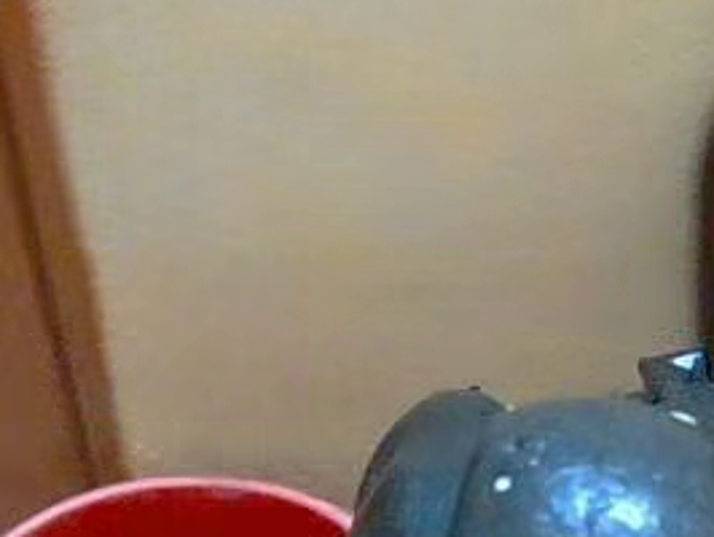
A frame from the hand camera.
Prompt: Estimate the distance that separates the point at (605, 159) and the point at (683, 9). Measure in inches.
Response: 3.9

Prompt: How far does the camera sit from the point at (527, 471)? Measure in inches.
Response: 2.4

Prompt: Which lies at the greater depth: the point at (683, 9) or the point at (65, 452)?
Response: point at (65, 452)

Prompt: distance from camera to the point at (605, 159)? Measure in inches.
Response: 26.3

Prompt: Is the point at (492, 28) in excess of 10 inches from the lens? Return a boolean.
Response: true

